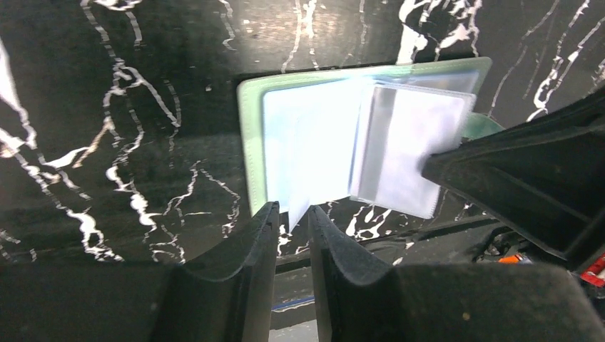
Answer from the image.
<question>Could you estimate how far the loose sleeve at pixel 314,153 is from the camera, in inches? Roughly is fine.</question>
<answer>8 in</answer>
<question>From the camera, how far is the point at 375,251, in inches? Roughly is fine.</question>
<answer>13 in</answer>
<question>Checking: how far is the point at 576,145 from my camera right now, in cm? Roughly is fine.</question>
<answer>14 cm</answer>
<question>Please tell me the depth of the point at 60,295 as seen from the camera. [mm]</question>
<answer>31 mm</answer>
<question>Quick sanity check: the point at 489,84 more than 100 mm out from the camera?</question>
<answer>yes</answer>
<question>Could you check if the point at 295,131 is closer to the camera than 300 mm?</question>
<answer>yes</answer>
